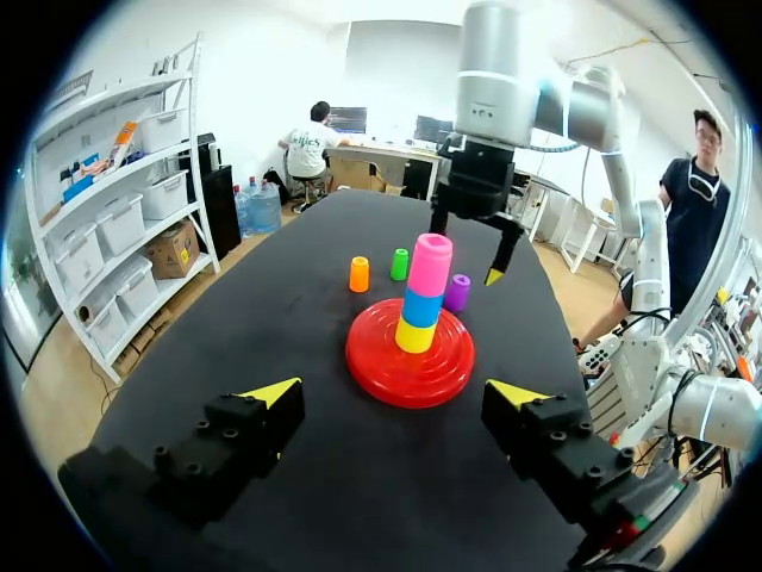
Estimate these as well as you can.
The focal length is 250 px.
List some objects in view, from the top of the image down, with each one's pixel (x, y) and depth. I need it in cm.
- computer monitor: [342, 119]; 258.2 cm
- computer monitor: [428, 129]; 245.6 cm
- large water bottle: [242, 199]; 173.4 cm
- large water bottle: [266, 205]; 183.5 cm
- pink cup: [432, 253]; 22.7 cm
- green cup: [399, 269]; 45.3 cm
- orange cup: [360, 271]; 40.3 cm
- red round plate: [395, 377]; 27.5 cm

